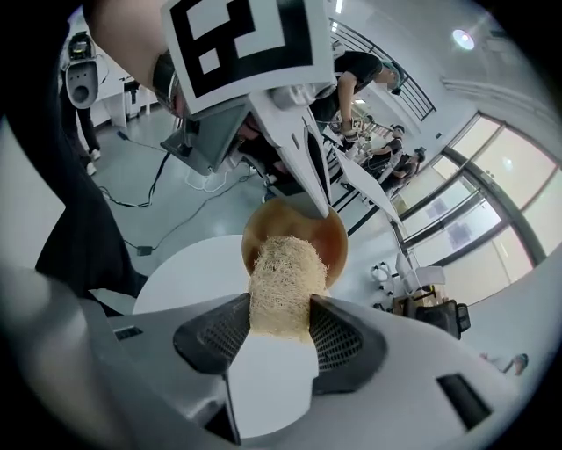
(1) Where along the depth axis is point [201, 197], counting from the camera (m)?
Solution: About 1.077 m
(2) Depth to the scrubber at [284, 282], please. Measure in m.
Solution: About 0.095 m
(3) I want to know how far point [253, 194] is from the camera. Measure in m.
Solution: About 1.368 m
